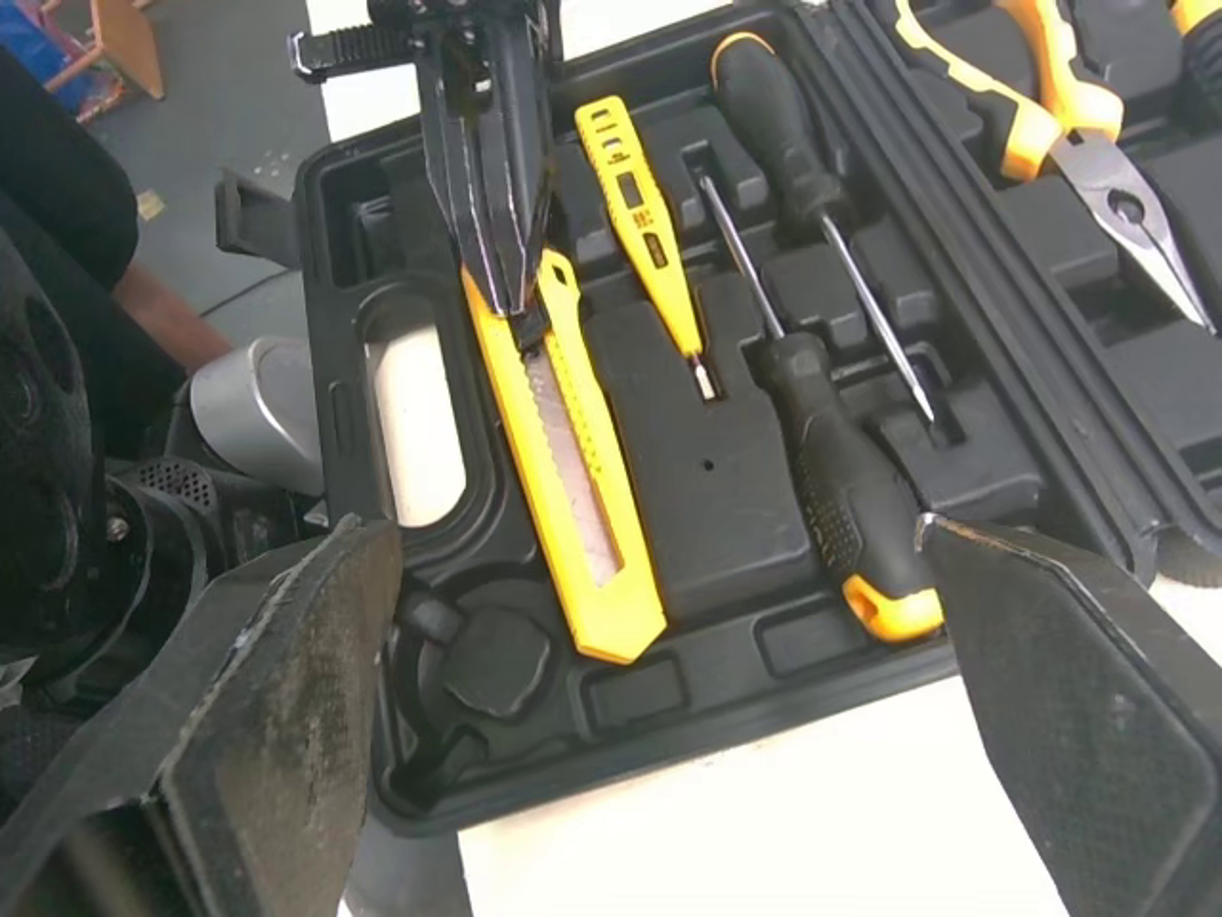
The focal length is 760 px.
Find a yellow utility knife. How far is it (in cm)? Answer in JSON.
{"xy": [548, 396], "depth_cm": 21.7}
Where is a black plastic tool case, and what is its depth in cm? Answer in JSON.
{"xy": [1079, 392], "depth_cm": 18.3}
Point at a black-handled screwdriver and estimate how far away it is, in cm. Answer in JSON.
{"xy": [860, 507], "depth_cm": 18.1}
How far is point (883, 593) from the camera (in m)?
0.177
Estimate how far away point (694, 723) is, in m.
0.174
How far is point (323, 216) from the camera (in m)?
0.256
